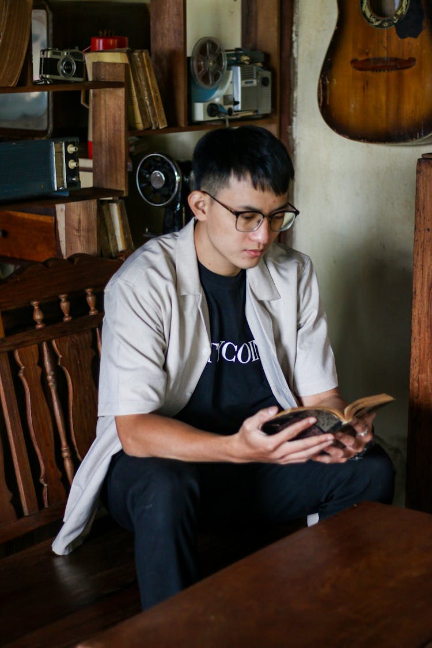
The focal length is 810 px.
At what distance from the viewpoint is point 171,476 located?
1727 mm

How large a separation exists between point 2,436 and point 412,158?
1650mm

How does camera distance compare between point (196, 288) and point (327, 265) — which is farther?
point (327, 265)

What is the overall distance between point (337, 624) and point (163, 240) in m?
1.09

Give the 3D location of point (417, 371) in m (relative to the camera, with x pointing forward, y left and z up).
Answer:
(2.21, -0.55, -0.13)

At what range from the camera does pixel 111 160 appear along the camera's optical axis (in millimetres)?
2494

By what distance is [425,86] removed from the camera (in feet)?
8.39

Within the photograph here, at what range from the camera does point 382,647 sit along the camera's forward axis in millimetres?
1217

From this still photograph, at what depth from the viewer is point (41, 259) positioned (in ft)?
11.0

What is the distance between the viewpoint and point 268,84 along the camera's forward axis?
10.0 feet

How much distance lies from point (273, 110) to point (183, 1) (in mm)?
576

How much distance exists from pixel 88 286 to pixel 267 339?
0.56 metres

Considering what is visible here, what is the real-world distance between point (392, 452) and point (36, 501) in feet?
4.99

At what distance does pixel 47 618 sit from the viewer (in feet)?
5.71

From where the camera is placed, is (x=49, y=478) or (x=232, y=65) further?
(x=232, y=65)

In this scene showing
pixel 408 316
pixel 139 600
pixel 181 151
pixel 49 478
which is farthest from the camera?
pixel 181 151

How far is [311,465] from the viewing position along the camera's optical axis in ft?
6.64

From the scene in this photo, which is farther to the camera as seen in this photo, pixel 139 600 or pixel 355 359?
pixel 355 359

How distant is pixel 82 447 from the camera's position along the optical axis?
2.22m

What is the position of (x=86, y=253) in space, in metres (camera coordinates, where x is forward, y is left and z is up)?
(2.46, 0.39, 0.21)

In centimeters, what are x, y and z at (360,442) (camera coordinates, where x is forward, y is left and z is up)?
(189, -33, -27)

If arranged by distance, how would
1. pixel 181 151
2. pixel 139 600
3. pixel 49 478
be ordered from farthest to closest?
pixel 181 151, pixel 49 478, pixel 139 600

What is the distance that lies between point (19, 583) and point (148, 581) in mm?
389
